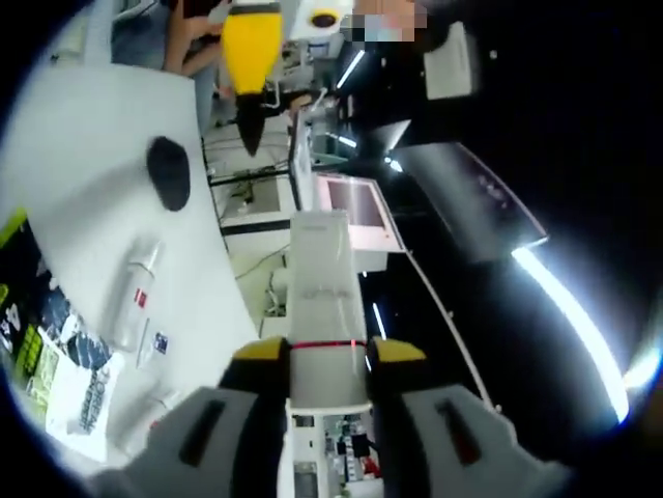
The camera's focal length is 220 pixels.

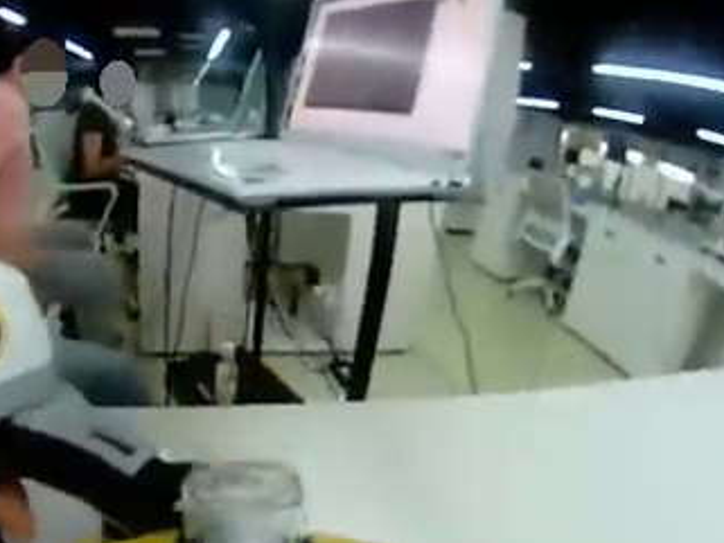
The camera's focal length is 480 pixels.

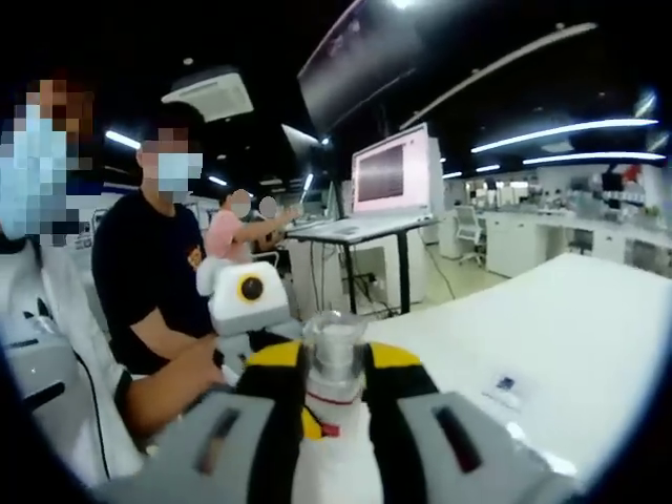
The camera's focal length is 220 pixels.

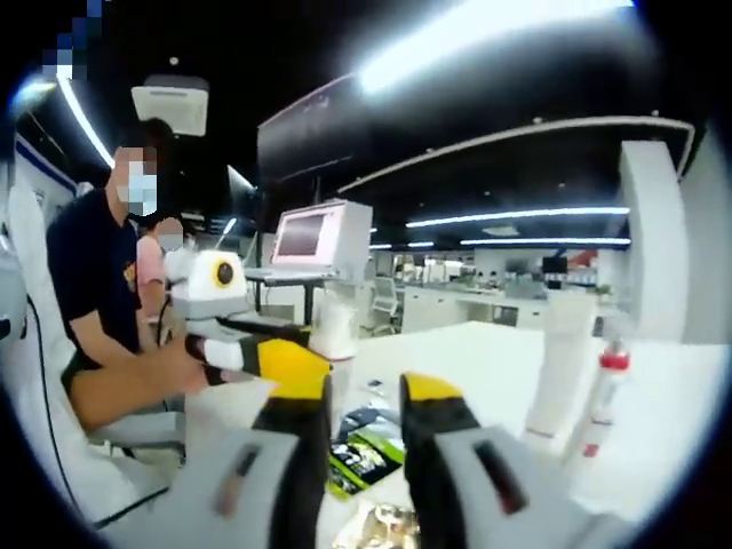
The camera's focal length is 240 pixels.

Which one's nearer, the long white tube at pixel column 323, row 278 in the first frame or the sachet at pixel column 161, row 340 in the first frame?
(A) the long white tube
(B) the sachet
(A) the long white tube
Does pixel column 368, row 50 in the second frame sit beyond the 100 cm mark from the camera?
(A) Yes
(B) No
(B) No
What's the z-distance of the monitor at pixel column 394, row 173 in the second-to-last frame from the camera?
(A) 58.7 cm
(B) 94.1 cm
(A) 58.7 cm
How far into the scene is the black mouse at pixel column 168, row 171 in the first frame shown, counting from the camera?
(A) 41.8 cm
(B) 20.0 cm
(B) 20.0 cm
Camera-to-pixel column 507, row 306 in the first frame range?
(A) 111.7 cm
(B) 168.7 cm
(B) 168.7 cm
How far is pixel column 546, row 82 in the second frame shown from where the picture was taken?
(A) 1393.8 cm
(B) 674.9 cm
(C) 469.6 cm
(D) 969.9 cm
(C) 469.6 cm
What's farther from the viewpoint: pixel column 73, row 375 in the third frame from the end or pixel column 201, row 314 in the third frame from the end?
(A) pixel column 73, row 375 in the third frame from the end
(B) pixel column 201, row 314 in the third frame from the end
(B) pixel column 201, row 314 in the third frame from the end
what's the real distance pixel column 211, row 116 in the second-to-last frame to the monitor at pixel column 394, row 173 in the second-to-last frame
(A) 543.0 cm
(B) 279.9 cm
(B) 279.9 cm
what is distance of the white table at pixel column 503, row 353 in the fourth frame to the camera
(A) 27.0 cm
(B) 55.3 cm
(B) 55.3 cm
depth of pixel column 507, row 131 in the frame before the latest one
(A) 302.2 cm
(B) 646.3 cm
(A) 302.2 cm
